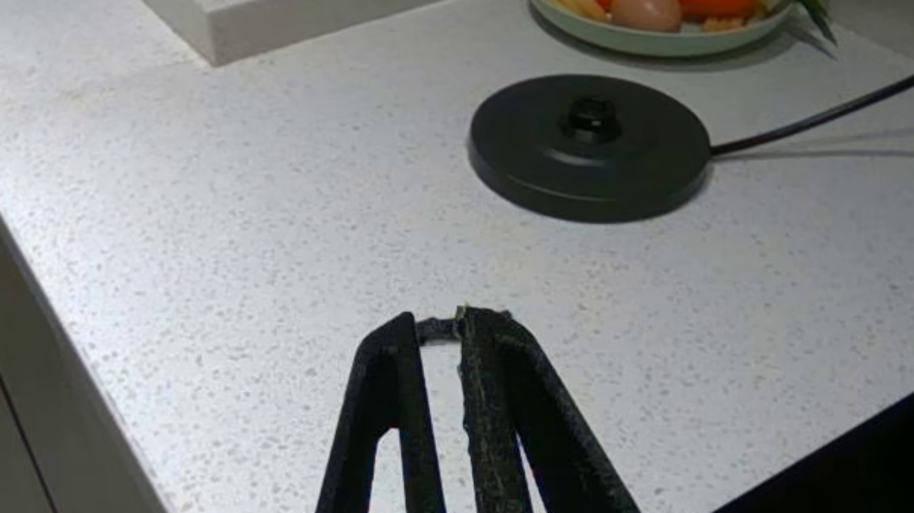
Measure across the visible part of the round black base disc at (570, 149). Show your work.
Physical size ≈ 13.8 cm
Edge pixels: (469, 149), (710, 149)
Apparent size = 710 − 469 = 241 px
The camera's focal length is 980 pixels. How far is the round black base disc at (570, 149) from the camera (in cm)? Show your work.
Depth = focal length × physical size / apparent size = 980 × 13.8 / 241 = 56.1 cm
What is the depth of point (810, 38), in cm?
68.0
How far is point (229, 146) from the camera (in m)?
0.598
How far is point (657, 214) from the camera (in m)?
0.542
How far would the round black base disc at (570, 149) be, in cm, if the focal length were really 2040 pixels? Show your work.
Depth = focal length × physical size / apparent size = 2040 × 13.8 / 241 = 116.8 cm
